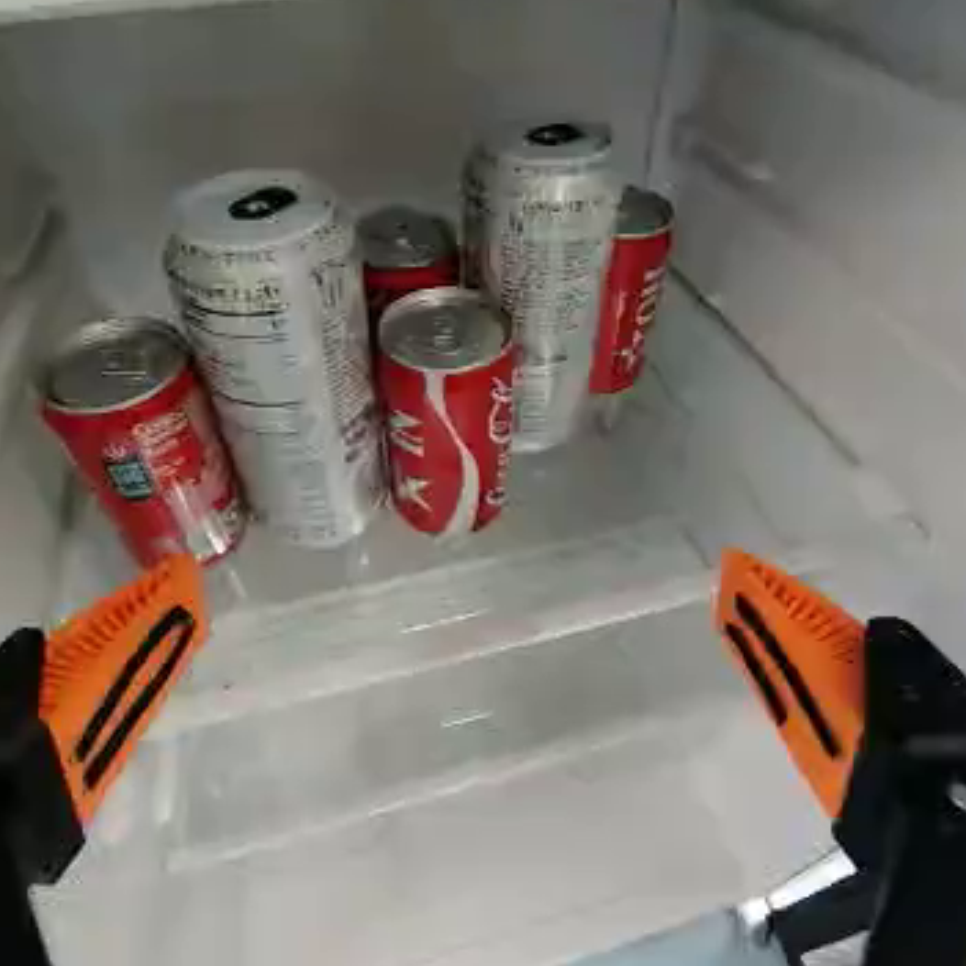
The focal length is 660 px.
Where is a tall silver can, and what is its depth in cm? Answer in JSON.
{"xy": [260, 249], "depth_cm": 20.3}
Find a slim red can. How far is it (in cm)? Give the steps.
Location: (645, 213)
Edge pixels: (613, 393), (651, 193)
Apparent span = √((651 − 613)² + (393 − 193)²) = 204 px
Actual span ≈ 11.0 cm
Depth = focal length × actual span / apparent span = 660 × 11.0 / 204 = 35.6 cm
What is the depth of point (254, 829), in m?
0.38
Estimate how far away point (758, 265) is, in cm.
38.1
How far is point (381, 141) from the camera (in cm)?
38.5
